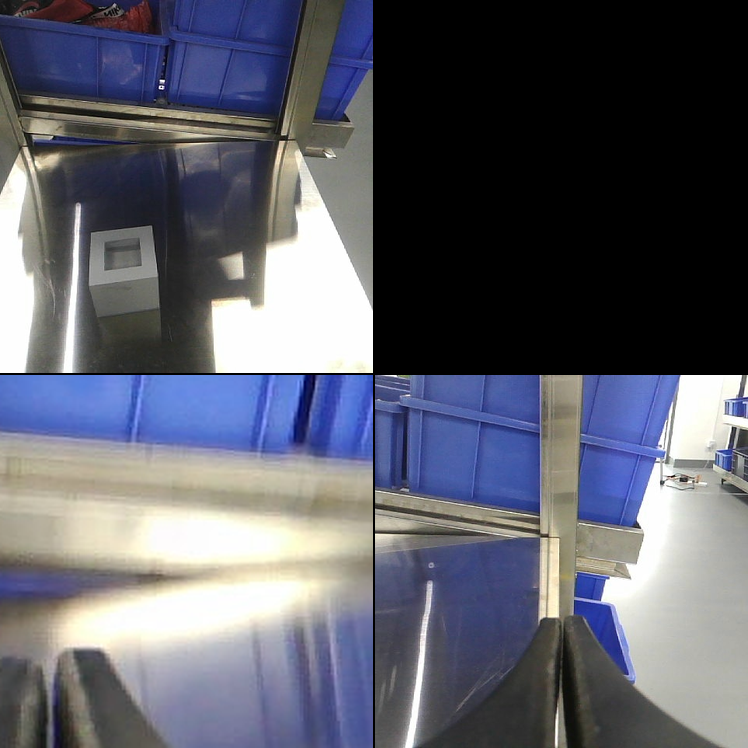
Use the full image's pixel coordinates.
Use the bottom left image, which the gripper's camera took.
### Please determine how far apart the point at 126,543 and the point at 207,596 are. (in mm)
Approx. 66 millimetres

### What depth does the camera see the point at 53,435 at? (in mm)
Approx. 697 millimetres

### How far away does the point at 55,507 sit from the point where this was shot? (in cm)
Approx. 63.4 centimetres

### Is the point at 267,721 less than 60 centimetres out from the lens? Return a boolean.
True

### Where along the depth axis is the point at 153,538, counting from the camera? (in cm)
Approx. 65.9 centimetres

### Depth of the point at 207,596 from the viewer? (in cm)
Approx. 63.8 centimetres

